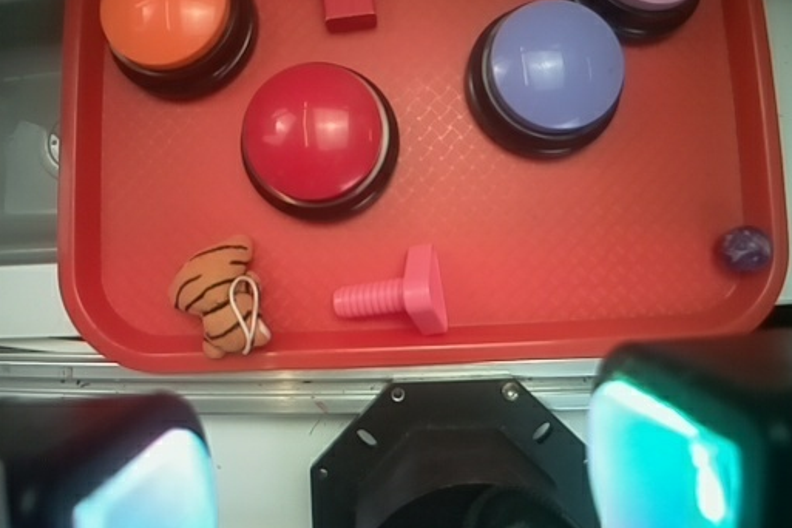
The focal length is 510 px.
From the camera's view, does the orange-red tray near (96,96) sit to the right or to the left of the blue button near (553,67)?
left
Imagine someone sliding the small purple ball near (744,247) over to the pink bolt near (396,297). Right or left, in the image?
left
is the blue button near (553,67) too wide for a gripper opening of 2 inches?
Yep.
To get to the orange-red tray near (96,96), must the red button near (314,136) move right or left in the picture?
left
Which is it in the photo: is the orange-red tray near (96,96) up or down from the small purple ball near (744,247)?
up
